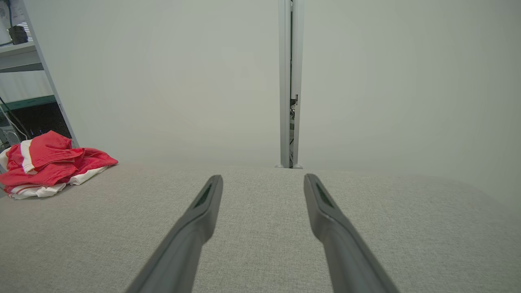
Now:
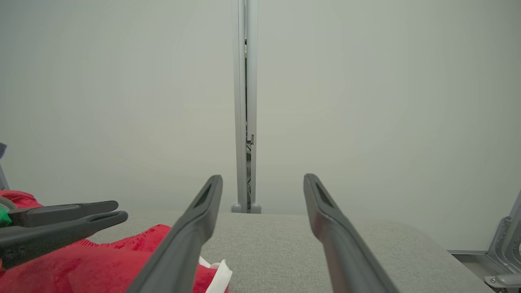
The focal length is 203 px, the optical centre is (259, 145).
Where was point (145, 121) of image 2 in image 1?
[193, 90]
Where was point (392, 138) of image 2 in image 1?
[449, 97]
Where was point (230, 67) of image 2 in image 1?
[273, 29]
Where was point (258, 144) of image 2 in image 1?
[301, 108]
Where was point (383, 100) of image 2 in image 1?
[440, 54]
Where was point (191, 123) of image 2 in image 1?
[235, 89]
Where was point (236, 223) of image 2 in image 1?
[287, 176]
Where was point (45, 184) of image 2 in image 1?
[111, 151]
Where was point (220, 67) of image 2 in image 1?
[263, 30]
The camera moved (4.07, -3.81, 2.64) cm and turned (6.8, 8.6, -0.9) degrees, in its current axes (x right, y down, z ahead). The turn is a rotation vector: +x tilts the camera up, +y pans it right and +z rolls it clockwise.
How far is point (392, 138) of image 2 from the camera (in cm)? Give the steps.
In image 1: (449, 97)
Lens distortion: too large to triangulate
Depth by eye ≈ 64.0 cm
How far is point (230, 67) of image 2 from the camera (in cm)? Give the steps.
In image 1: (273, 29)
Lens distortion: small
With the camera's turn undone = (273, 29) rotated by (-6.8, -8.6, 0.9) degrees = (244, 59)
Disparity in x = 244 - 230 = 14 px
Pixels from centre = 244 - 259 = -15 px
Depth = (focal length · move right - pixels from centre · move ahead) / disparity = (203 · 4.07 - (-15) · 2.64) / 14 = (826.21 - (-39.6)) / 14 = 865.81 / 14 = 61.8 cm
